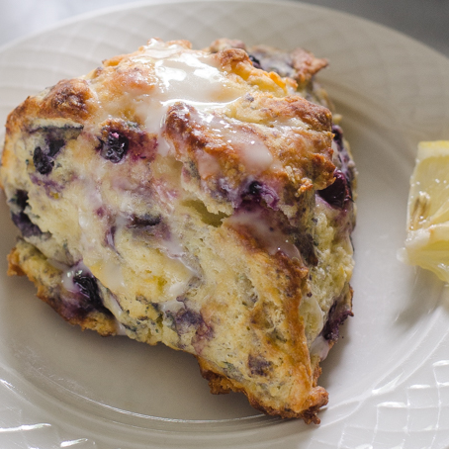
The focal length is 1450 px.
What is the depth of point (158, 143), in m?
0.34
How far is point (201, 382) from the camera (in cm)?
34.4
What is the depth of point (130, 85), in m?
0.35
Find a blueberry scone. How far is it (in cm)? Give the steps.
Pixel: (191, 213)
Opposite edges: (54, 88), (334, 337)
Size in the image = √((334 − 54)² + (337 − 88)²) = 375 px
True size ≈ 8.8 cm
Depth = focal length × true size ÷ size in the image = 1450 × 8.8 ÷ 375 = 34.0 cm
